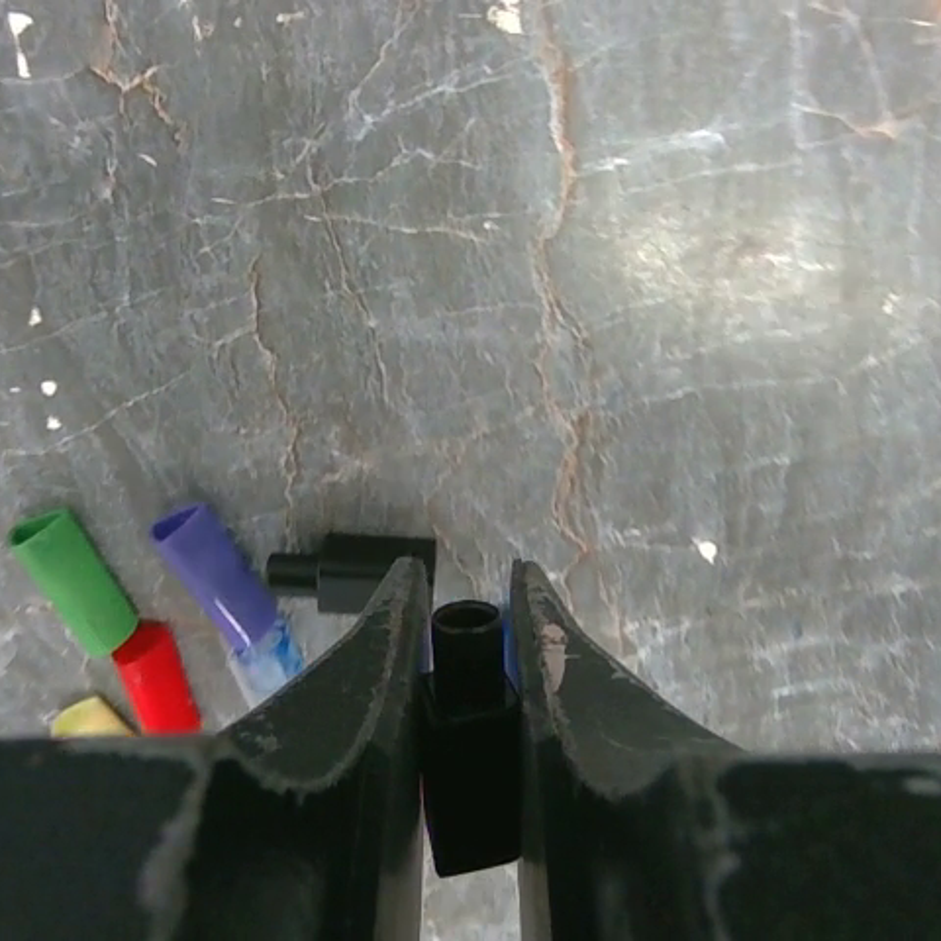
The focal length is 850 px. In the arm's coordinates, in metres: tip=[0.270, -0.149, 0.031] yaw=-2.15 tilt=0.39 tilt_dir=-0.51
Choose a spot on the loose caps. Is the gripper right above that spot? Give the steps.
Loose caps: at (208, 565)
Where the gripper would land: (472, 578)
Gap right in the image ≈ -0.052 m
Gap up in the image ≈ -0.006 m
Image right, in the arm's axes = (cos(yaw), sin(yaw)) = (cos(-2.15), sin(-2.15)) = (-0.547, -0.837)
Image up, in the arm's axes = (-sin(yaw), cos(yaw)) = (0.837, -0.547)
Move = gap right × image right + gap up × image up = -0.052 × (-0.547, -0.837) + (-0.006) × (0.837, -0.547) = (0.023, 0.047) m
Target = tip + move = (0.270, -0.149) + (0.023, 0.047) = (0.293, -0.102) m
Distance to move = √(0.023² + 0.047²) = 0.052 m
Lined up (within 0.02 m)? 0.052 ≥ 0.02, so no
